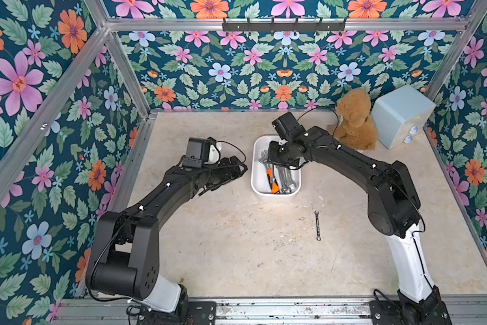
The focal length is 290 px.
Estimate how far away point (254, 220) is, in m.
0.925
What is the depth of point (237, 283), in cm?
80.9
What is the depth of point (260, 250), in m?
0.870
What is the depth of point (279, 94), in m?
1.215
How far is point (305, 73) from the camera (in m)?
1.131
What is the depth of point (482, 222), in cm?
92.8
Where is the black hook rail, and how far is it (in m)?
(272, 26), 0.945 m
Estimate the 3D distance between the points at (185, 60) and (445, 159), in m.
1.059
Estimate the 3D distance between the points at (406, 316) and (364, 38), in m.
0.836
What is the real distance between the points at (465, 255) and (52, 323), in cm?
115.2
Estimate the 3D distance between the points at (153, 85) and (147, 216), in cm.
80.7
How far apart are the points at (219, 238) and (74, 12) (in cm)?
79.3
